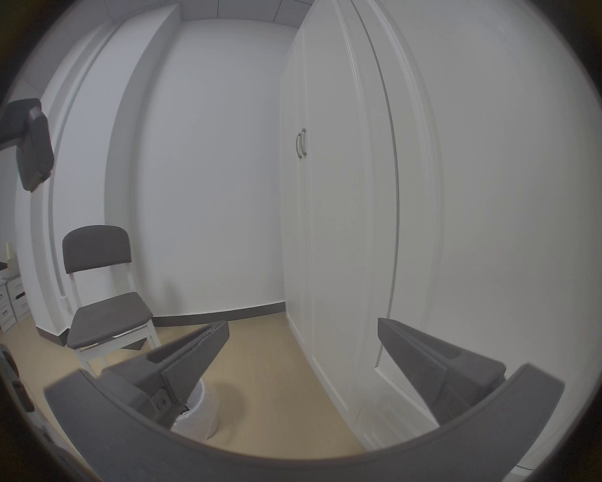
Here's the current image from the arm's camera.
[request] Roughly how much farther back than point <327, 255> is point <261, 331>?
[reply] 55.5cm
[request] Roughly how much farther back than point <386, 300> is point <157, 227>?
[reply] 60.5cm
[request] Distance of point <197, 213> from the lens?
[reply] 96.7cm
